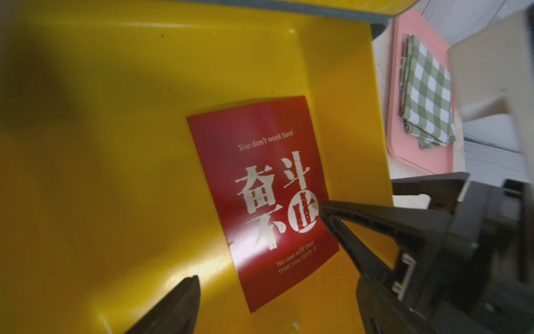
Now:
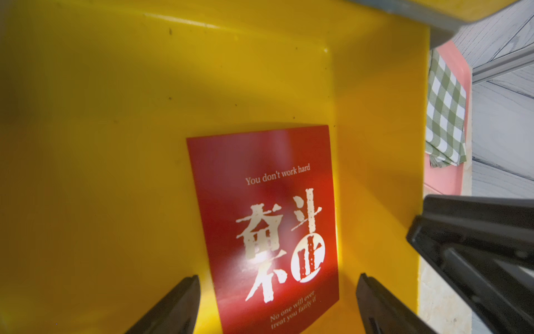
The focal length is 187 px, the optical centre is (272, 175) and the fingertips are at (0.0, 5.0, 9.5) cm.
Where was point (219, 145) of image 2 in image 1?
[213, 120]
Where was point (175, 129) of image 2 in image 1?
[177, 111]
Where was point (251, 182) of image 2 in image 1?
[243, 148]
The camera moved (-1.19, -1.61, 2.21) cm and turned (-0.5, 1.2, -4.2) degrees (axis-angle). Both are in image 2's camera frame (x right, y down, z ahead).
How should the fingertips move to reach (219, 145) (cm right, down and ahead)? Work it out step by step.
Match in image 1: (213, 120)
Lens distortion: small, but non-square pixels can throw off triangulation
Depth ~ 8.8 cm
Right of the camera = (x - centre x) * depth / focal length = (219 - 272) * 8.8 / 187 = -2.5 cm
Down from the camera = (y - centre y) * depth / focal length = (145 - 175) * 8.8 / 187 = -1.4 cm
From the fingertips = (right, down, depth) - fingertips = (-2.5, -1.4, 8.8) - (0.0, 5.0, 9.5) = (-2.5, -6.4, -0.7) cm
If I closed now, would that point be between the fingertips? no
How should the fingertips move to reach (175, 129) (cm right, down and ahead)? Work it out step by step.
Match in image 1: (177, 111)
Lens distortion: small, but non-square pixels can throw off triangulation
Depth ~ 8.2 cm
Right of the camera = (x - centre x) * depth / focal length = (175 - 272) * 8.2 / 187 = -4.3 cm
Down from the camera = (y - centre y) * depth / focal length = (129 - 175) * 8.2 / 187 = -2.0 cm
From the fingertips = (right, down, depth) - fingertips = (-4.3, -2.0, 8.2) - (0.0, 5.0, 9.5) = (-4.3, -7.0, -1.3) cm
If I closed now, would that point be between the fingertips? no
